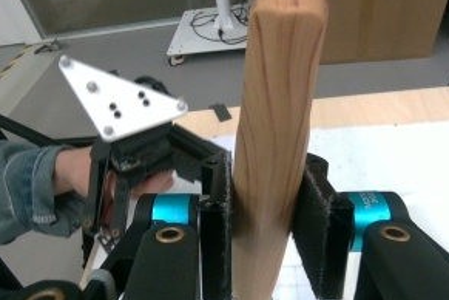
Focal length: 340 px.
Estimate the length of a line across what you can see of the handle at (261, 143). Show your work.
Actual size ≈ 1.7 cm
Edge pixels: (237, 140), (305, 151)
Apparent size = sqrt((305 - 237)^2 + (151 - 140)^2) = 69 px
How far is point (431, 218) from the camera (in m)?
0.336
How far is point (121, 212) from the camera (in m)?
0.260
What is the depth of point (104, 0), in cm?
237.9
